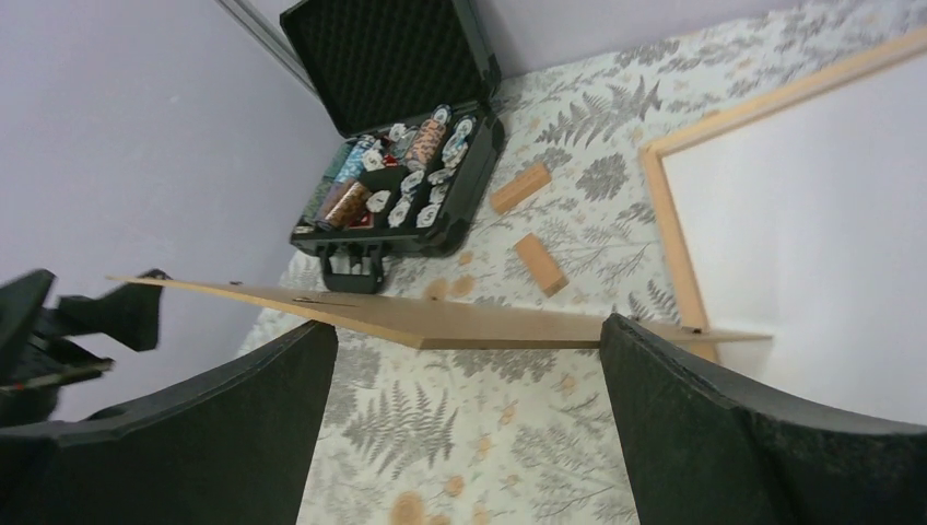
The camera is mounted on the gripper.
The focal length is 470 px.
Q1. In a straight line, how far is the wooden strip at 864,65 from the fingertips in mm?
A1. about 445 mm

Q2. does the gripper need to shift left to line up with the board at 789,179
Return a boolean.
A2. false

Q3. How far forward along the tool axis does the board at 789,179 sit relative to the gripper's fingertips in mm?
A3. about 216 mm

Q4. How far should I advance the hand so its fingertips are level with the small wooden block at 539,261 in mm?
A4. about 227 mm

